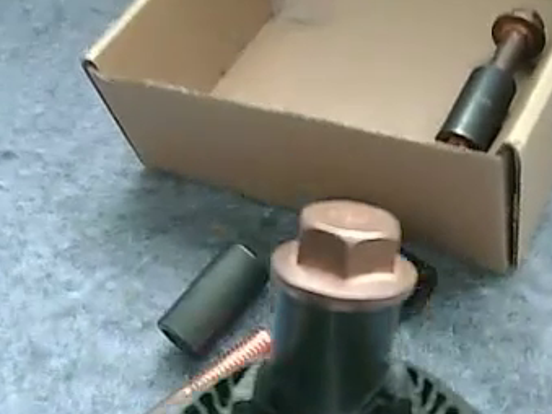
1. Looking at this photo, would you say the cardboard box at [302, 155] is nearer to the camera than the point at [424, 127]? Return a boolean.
True
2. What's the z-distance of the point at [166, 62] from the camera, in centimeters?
28.3 centimeters.
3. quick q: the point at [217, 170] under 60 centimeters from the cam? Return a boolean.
True
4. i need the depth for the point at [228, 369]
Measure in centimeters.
21.5 centimeters.
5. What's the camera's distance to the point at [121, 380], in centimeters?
23.3 centimeters.
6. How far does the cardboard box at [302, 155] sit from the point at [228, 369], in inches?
2.7 inches.
